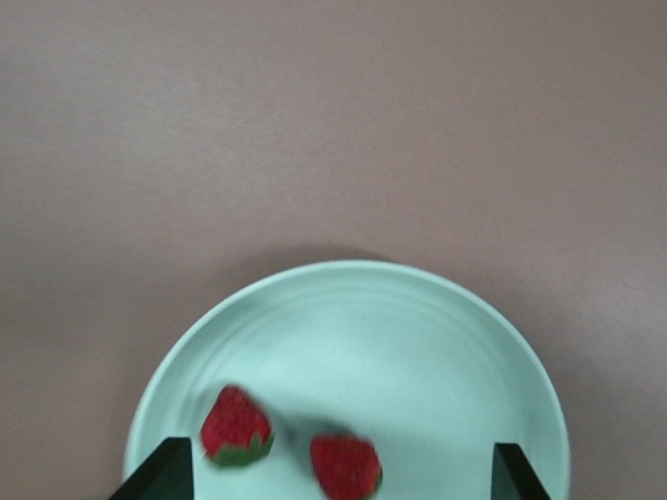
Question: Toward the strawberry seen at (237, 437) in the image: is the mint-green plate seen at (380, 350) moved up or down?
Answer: down

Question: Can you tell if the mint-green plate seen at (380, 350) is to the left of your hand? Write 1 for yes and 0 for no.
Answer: 0

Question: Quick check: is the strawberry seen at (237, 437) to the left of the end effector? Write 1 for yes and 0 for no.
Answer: 1

